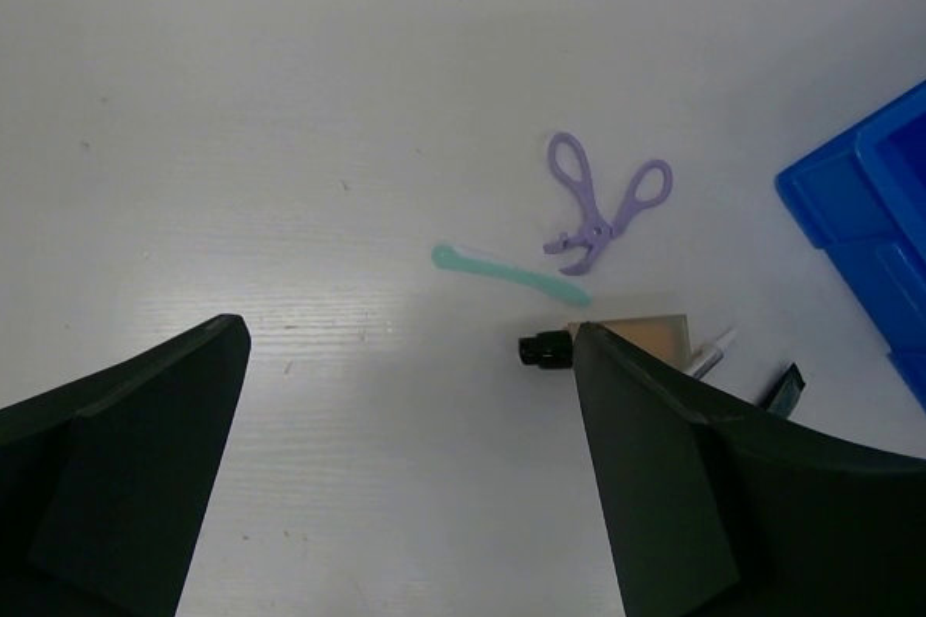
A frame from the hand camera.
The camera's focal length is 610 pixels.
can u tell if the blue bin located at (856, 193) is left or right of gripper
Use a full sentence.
Aligning the TCP with the blue bin requires a shift to the right.
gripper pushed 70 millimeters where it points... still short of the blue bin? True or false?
true
